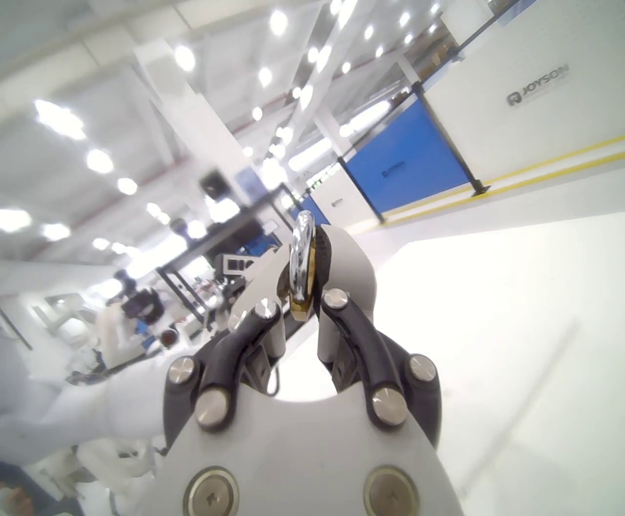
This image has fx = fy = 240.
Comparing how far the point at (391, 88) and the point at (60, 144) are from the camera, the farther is the point at (391, 88).
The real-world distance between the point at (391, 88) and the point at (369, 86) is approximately 0.61m.
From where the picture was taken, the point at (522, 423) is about 0.21m away.
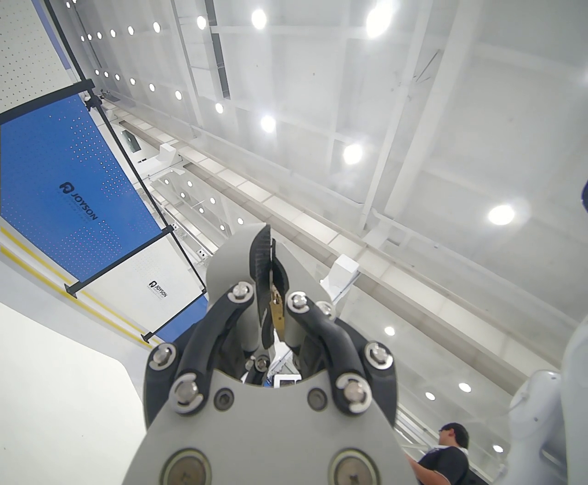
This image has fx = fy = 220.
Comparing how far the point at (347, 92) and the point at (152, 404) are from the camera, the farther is the point at (347, 92).
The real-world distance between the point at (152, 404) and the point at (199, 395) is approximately 0.02m.
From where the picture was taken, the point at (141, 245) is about 1.82m away.
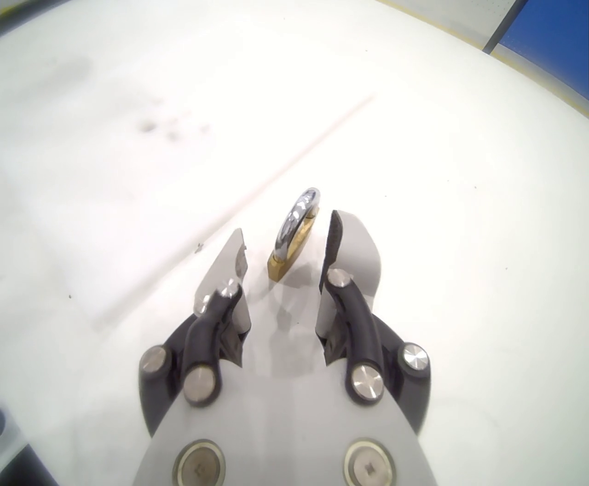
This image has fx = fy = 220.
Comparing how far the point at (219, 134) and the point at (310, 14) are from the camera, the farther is the point at (310, 14).
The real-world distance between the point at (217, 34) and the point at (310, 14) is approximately 0.14m.
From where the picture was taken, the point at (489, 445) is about 0.12m away.
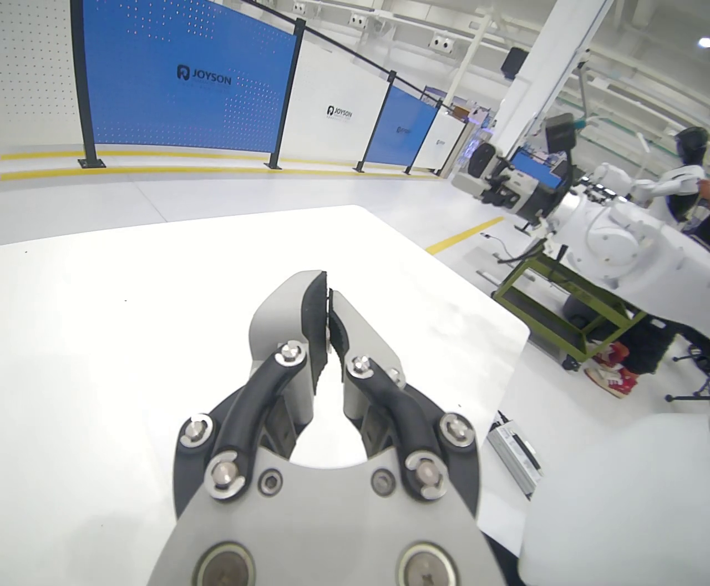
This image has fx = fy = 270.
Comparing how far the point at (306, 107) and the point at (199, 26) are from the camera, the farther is the point at (306, 107).
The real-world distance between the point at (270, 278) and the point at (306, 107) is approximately 2.71m.
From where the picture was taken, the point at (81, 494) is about 0.19m away.
